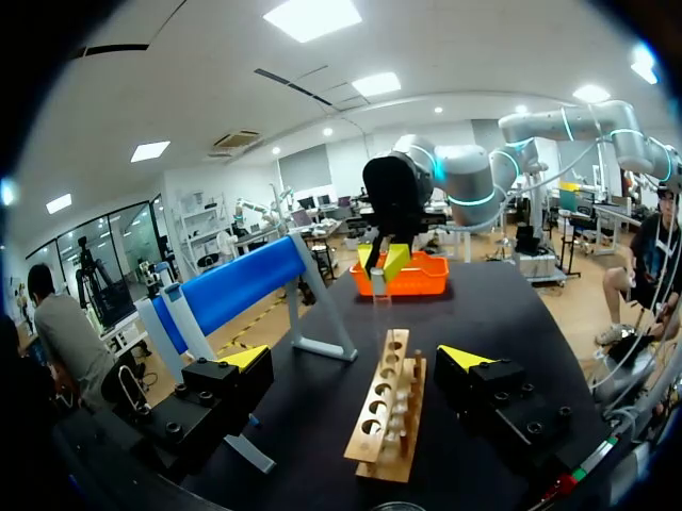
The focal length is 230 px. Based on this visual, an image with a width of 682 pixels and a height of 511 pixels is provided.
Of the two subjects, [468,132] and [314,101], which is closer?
[314,101]

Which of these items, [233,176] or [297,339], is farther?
[233,176]

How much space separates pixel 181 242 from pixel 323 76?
13.016 feet

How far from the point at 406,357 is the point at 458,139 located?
5.417 meters

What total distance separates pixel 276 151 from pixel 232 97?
10.345 feet

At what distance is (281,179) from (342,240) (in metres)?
2.814

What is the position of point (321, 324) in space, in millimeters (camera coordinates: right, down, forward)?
(-84, 158, 602)

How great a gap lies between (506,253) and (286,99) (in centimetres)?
355.8

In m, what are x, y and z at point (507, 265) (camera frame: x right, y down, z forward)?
(0.577, -0.003, 0.697)

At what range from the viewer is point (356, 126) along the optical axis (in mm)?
4200

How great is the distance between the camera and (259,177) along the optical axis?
212.68 inches

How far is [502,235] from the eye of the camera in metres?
3.444

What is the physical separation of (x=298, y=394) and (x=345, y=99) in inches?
149.24

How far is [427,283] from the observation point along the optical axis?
621 millimetres

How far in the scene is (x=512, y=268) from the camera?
66.7 centimetres

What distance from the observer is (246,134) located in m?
3.225

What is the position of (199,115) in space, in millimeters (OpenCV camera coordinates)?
(-1938, -1924, 1898)

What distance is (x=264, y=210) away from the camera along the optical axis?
2.725 m

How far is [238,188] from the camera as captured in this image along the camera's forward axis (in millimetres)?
4779

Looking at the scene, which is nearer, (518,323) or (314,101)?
(518,323)

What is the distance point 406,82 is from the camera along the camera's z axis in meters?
2.390

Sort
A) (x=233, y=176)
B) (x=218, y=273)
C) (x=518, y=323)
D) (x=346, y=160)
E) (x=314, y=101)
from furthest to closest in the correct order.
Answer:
(x=346, y=160) > (x=233, y=176) > (x=314, y=101) > (x=518, y=323) > (x=218, y=273)

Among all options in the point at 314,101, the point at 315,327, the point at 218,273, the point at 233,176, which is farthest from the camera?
the point at 233,176
